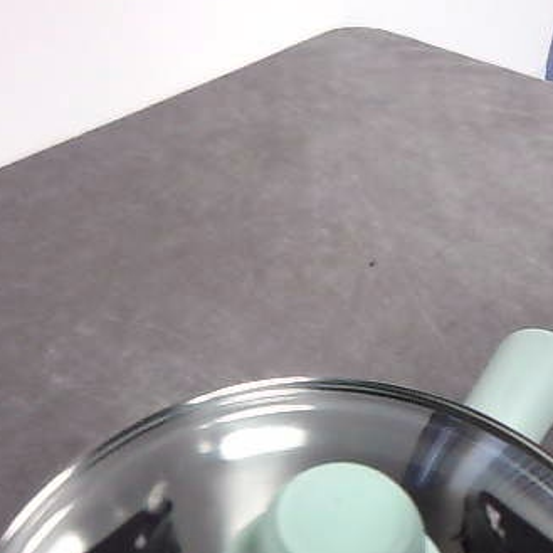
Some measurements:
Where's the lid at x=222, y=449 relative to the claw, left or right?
Left
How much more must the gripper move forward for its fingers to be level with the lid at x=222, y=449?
Approximately 8.8 centimeters
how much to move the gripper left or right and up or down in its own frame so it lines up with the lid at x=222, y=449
3.0 centimeters left; 3.6 centimeters down
